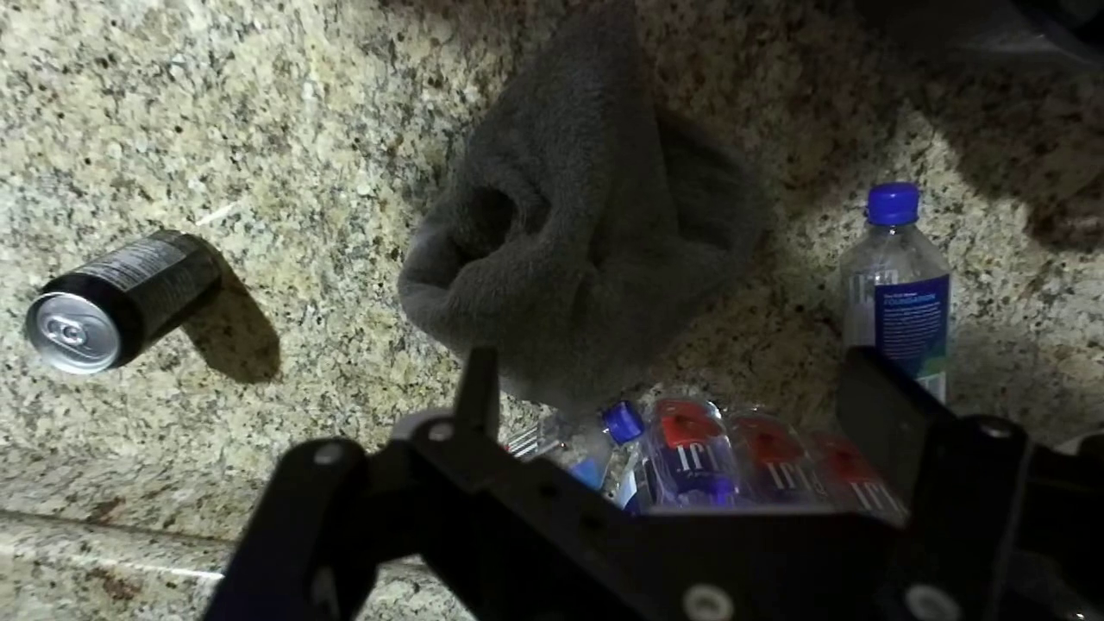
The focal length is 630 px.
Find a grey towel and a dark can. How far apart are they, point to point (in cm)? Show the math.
Grey towel: pixel (569, 233), depth ~ 33.9 cm
Dark can: pixel (130, 294), depth ~ 39.2 cm
Difference across the image ~ 27.2 cm
Depth difference = 39.2 - 33.9 = 5.3 cm
Straight-line distance = sqrt(difference across the image**2 + depth difference**2) = sqrt(27.2**2 + 5.3**2) = 27.7 cm
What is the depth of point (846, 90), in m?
0.436
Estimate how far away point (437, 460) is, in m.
0.108
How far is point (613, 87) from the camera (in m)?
0.366
